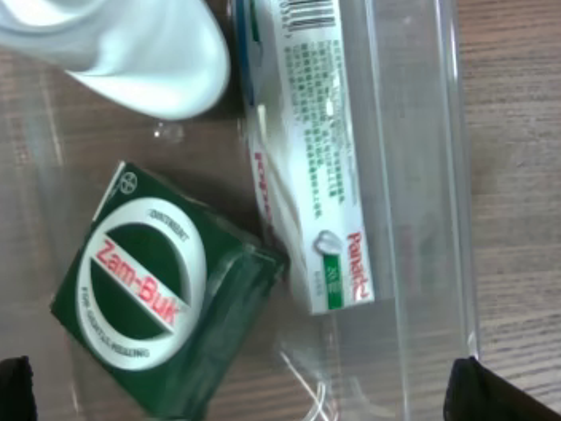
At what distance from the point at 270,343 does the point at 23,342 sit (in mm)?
102

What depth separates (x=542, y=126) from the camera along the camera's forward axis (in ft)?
0.774

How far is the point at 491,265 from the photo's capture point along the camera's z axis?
0.240 m

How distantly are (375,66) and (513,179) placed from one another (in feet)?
0.267

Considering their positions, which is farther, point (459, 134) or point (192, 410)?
point (459, 134)

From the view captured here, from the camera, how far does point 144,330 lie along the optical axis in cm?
17.5

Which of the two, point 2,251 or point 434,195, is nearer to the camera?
point 2,251

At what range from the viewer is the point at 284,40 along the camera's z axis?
0.498 ft

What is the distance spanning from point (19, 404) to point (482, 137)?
206 millimetres

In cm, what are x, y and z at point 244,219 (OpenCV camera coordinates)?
(-1.5, 0.4, 21.5)

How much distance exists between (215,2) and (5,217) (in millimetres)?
118

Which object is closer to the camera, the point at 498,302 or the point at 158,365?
the point at 158,365

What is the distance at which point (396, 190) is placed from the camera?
0.226 m

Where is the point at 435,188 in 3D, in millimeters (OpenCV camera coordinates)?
(67, -9, 230)

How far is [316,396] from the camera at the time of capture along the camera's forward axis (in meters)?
0.233

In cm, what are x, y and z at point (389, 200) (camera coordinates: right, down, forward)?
(4.6, -0.5, 22.6)

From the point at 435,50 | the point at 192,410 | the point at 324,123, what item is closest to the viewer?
the point at 324,123

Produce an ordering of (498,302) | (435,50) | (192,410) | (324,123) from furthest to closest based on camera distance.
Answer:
1. (498,302)
2. (435,50)
3. (192,410)
4. (324,123)

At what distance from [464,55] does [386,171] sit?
0.060 metres

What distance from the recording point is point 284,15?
0.151 meters

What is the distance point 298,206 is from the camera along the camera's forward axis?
0.161 meters

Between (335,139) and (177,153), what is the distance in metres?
0.074

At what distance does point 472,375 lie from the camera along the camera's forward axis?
89mm
